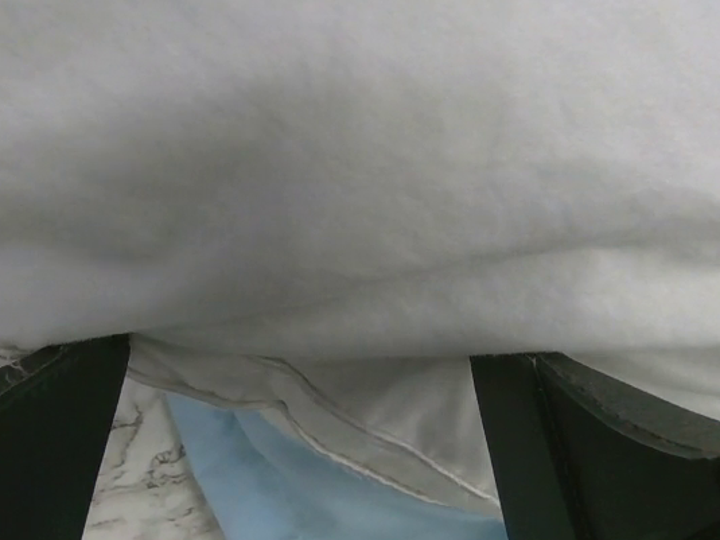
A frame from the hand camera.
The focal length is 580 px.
Lateral offset, tool tip to the pillow at pixel [319, 127] (cm)? Number only. Use signs: + is right. +0.5
